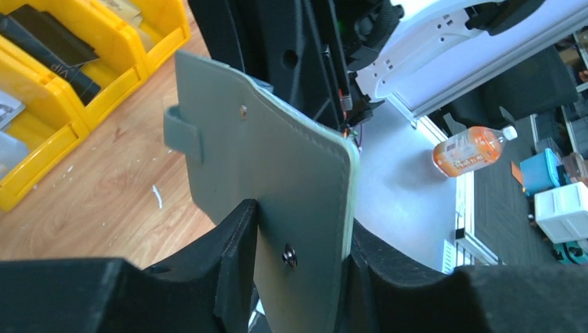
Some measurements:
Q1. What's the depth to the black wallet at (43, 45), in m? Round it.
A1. 0.40 m or so.

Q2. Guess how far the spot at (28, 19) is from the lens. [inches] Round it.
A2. It's 16 in away.

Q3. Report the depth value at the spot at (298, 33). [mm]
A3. About 157 mm.

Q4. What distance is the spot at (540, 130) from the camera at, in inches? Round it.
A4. 173 in from the camera.

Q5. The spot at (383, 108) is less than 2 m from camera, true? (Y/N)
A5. Y

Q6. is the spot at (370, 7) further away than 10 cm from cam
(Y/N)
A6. Y

